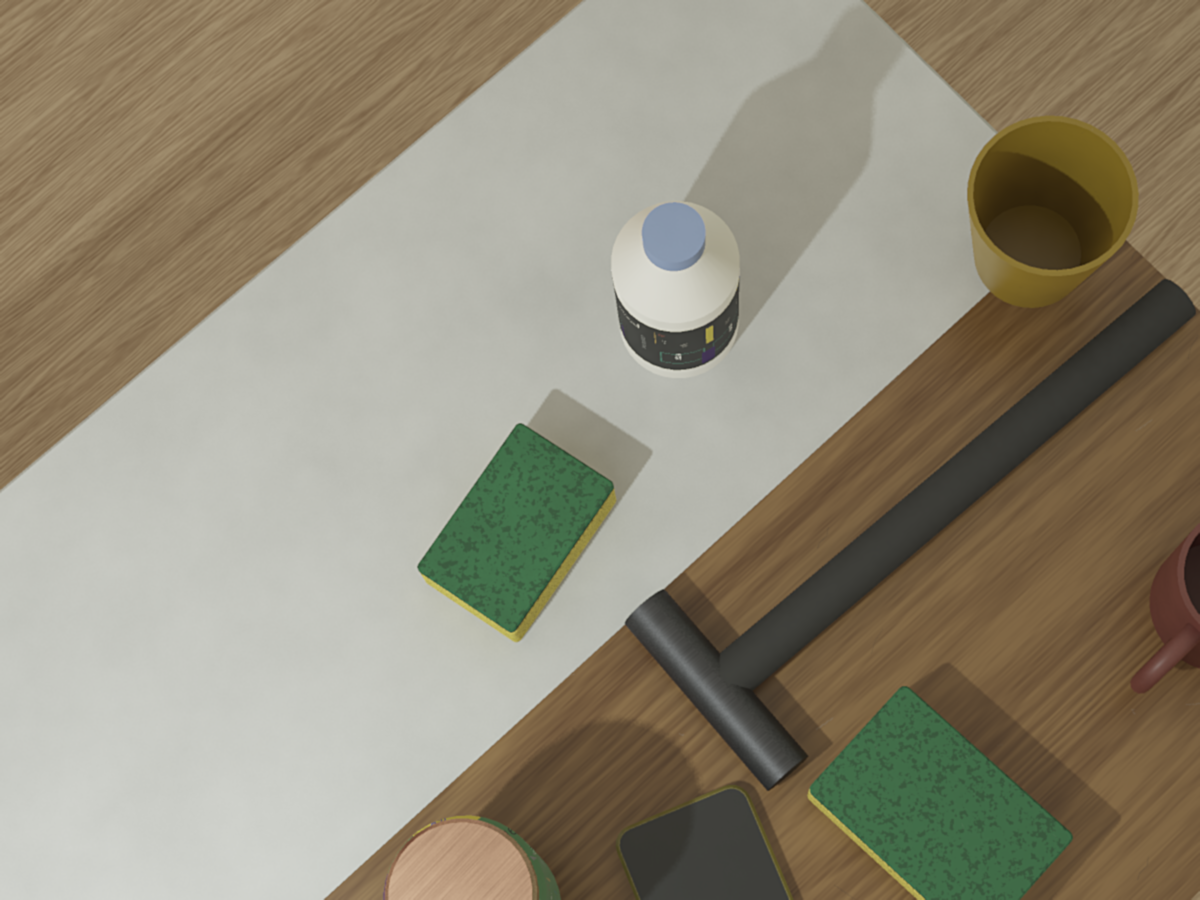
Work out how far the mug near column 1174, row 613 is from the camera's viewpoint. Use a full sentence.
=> As far as I can tell, the mug near column 1174, row 613 is 44.7 inches from the camera.
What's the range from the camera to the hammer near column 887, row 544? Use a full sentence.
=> The camera's distance to the hammer near column 887, row 544 comes out to 46.2 inches.
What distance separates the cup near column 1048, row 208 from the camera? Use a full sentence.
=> The distance from the camera to the cup near column 1048, row 208 is 48.6 inches.
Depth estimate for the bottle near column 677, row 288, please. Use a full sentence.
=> The camera sees the bottle near column 677, row 288 at a depth of 44.1 inches.
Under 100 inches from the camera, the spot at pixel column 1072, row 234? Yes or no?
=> yes
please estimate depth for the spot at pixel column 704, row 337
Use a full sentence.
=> Seen from the camera, the spot at pixel column 704, row 337 lies at a depth of 46.0 inches.
